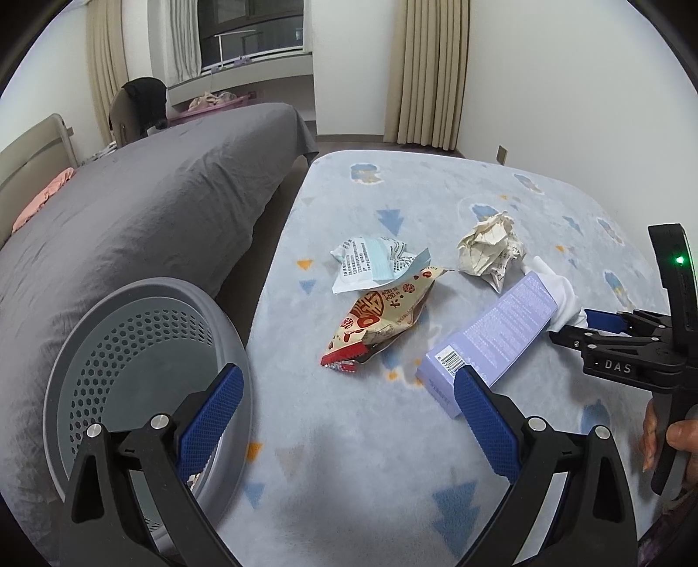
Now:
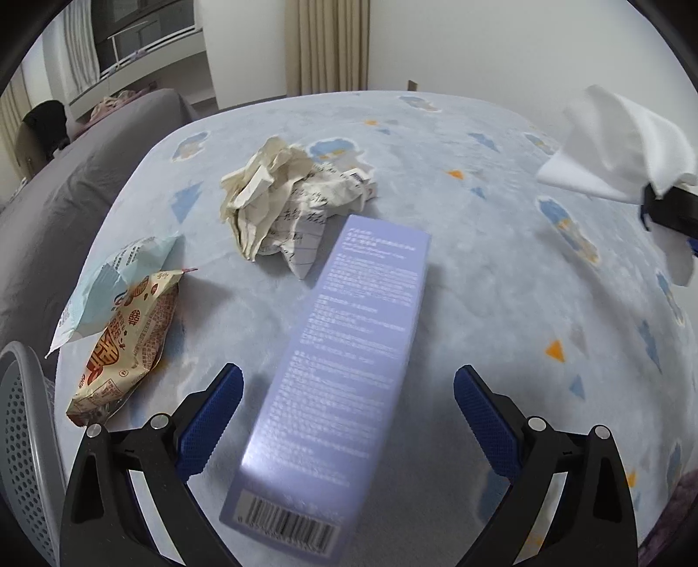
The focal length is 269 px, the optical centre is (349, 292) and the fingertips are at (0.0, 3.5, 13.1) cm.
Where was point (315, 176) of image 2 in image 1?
[510, 236]
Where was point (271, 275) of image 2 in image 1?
[477, 287]
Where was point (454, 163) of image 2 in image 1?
[558, 240]
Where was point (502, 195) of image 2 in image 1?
[585, 267]
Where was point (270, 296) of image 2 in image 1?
[480, 299]
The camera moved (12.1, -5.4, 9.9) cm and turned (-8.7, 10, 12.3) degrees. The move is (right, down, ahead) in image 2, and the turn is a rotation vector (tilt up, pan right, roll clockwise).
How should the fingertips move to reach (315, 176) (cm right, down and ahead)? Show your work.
Match in image 1: (510, 236)
Lens distortion: too large to triangulate
Estimated depth ≈ 14.1 cm
Right of the camera ≈ -1.9 cm
Down from the camera ≈ -6.5 cm
Offset = (right, down, depth) − fingertips = (-1.9, -6.5, 14.1) − (0.0, 3.5, 13.1) = (-1.9, -10.0, 1.0) cm
Is that point where the fingertips would close? no
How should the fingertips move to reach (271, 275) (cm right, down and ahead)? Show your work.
Match in image 1: (477, 287)
Lens distortion: too large to triangulate
Estimated depth ≈ 15.4 cm
Right of the camera = (x − centre x) × depth ÷ focal length = (271 − 349) × 15.4 ÷ 269 = -4.5 cm
Down from the camera = (y − centre y) × depth ÷ focal length = (275 − 292) × 15.4 ÷ 269 = -1.0 cm
Offset = (right, down, depth) − fingertips = (-4.5, -1.0, 15.4) − (0.0, 3.5, 13.1) = (-4.5, -4.5, 2.3) cm
Is that point where the fingertips would close? no
